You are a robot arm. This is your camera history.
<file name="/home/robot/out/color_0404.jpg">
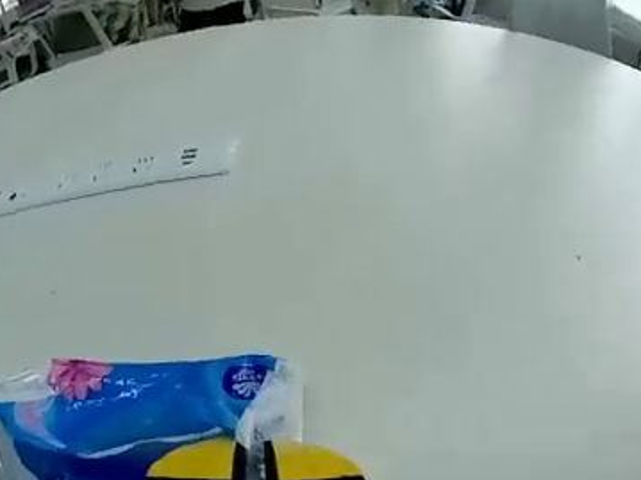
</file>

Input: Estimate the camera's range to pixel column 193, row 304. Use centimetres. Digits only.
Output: 20.0
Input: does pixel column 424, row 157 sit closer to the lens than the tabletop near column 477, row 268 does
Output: No
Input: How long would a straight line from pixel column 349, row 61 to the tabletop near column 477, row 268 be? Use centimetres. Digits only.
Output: 37.9
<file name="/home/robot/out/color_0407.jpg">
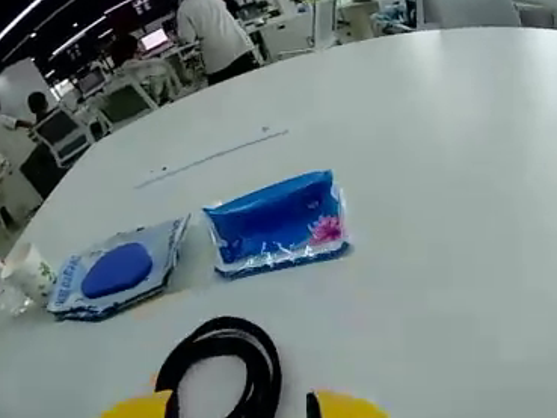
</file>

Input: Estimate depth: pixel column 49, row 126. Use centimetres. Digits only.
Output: 230.9
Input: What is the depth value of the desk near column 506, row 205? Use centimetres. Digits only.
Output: 25.5
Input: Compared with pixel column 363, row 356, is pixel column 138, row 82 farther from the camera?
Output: Yes
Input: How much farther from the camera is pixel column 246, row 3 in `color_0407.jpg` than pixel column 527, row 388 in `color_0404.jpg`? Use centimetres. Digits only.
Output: 428.5
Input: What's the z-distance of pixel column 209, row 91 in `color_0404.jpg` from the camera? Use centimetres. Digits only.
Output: 42.2
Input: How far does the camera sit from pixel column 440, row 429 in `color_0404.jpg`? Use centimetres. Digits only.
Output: 15.0
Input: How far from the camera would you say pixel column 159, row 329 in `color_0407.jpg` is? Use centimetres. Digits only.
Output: 26.8
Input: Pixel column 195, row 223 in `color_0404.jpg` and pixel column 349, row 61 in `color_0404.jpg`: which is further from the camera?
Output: pixel column 349, row 61 in `color_0404.jpg`
